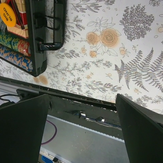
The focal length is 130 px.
How far do I need to slide sideways to line up with the yellow disc at (x=6, y=14)?
a: left by 16.6 centimeters
b: right by 16.6 centimeters
Answer: a
The yellow disc at (x=6, y=14): how far in front of the fingers, along the direction the hand points?
a: 48.8 centimeters
b: 22.2 centimeters
Answer: b
